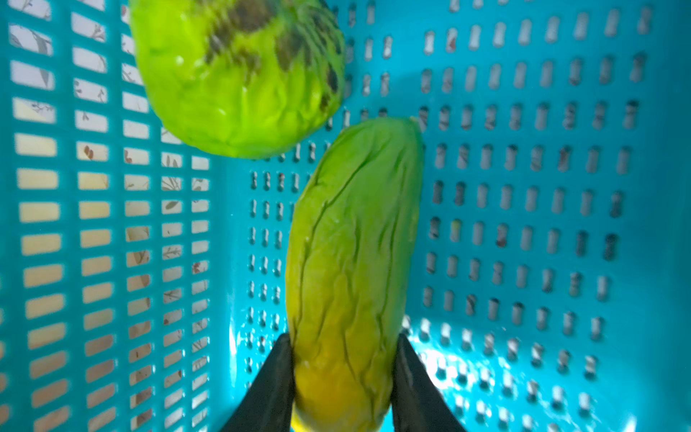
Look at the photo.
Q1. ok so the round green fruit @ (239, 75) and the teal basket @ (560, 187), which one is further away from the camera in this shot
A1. Looks like the teal basket.

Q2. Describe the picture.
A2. Two dark gripper fingers are at the lower end of a wrinkled green-yellow fruit or vegetable in a blue slotted basket, with a rounder green one nearby.

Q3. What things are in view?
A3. A long green-yellow fruit or vegetable, a rounder green one with dark patches, a blue slotted basket and two dark gripper fingers are in view.

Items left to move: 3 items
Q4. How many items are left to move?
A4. 3 items

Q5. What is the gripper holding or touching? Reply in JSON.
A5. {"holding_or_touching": "long green-yellow fruit or vegetable"}

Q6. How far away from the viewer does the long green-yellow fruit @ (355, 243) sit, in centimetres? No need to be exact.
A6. The long green-yellow fruit @ (355, 243) sits about 7cm away.

